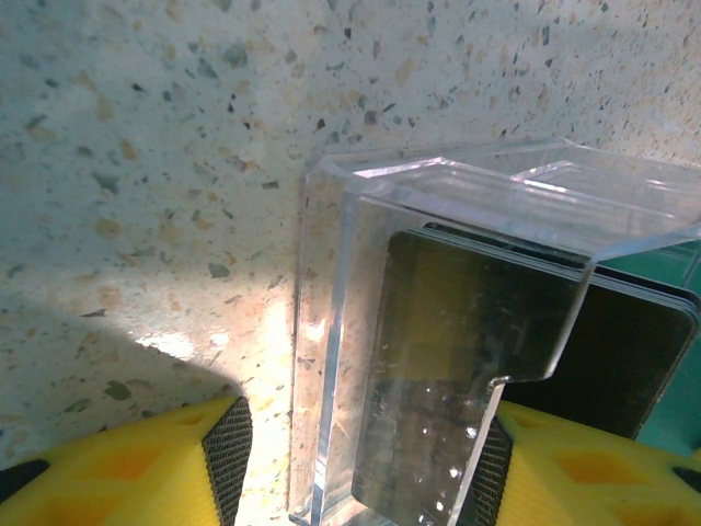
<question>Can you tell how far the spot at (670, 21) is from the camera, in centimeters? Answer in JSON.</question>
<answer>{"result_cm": 14.7}</answer>
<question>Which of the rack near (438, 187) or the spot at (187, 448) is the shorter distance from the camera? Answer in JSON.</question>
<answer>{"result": "spot at (187, 448)"}</answer>
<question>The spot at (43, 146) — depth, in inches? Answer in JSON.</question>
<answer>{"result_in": 2.1}</answer>
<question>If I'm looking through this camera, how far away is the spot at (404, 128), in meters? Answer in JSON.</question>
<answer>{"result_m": 0.089}</answer>
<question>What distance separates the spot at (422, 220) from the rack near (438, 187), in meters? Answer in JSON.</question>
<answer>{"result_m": 0.014}</answer>
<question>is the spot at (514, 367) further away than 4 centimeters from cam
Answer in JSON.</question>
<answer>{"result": true}</answer>
